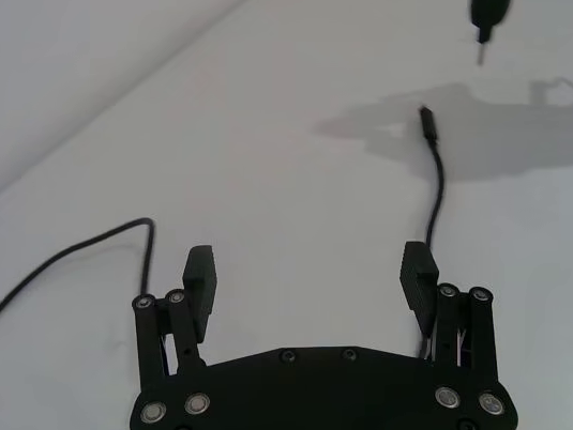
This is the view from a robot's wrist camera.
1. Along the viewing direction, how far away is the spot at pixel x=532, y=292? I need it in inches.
~9.4 inches.
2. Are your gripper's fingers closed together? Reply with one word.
No
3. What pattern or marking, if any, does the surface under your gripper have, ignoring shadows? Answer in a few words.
None, it's plain
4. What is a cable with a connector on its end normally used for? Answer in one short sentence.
It is used to carry power or data between devices.
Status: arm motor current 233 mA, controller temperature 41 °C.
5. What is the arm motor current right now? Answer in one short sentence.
The arm motor current is 233 mA.
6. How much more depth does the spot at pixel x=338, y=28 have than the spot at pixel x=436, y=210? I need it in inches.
~7.9 inches.
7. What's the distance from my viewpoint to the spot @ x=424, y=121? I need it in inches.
~13.4 inches.
